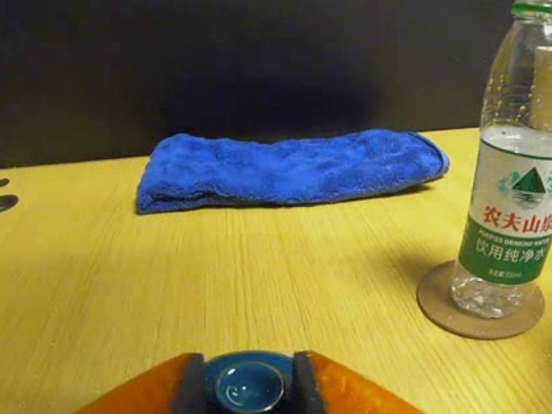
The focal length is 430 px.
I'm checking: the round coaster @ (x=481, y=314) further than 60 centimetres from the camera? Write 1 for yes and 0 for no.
0
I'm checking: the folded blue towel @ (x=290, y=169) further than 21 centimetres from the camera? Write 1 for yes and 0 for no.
1
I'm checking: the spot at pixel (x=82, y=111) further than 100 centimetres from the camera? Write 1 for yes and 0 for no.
0
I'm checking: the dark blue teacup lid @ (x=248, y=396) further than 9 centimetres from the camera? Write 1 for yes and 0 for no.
1
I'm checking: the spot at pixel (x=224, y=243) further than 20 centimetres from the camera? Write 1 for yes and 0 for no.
1
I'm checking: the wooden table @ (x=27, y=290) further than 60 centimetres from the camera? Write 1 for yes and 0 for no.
0
